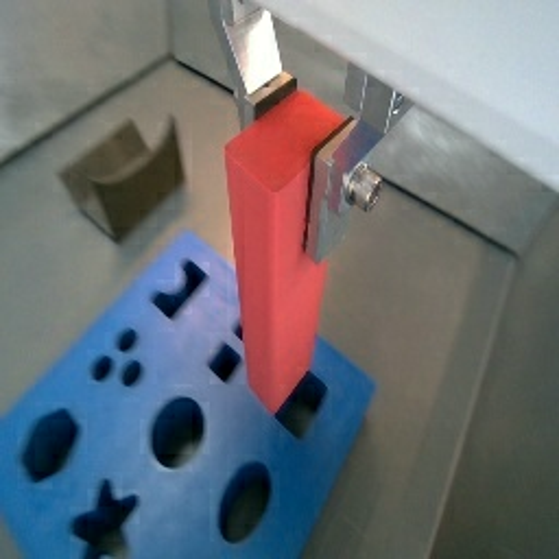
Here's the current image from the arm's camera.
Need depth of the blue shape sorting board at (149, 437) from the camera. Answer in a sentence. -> The blue shape sorting board at (149, 437) is at a depth of 261 millimetres.
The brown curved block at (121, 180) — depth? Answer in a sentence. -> Relative to the camera, the brown curved block at (121, 180) sits at a depth of 392 millimetres.
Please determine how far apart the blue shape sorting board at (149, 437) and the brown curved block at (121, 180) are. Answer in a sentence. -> A string stretched from the blue shape sorting board at (149, 437) to the brown curved block at (121, 180) would measure 235 millimetres.
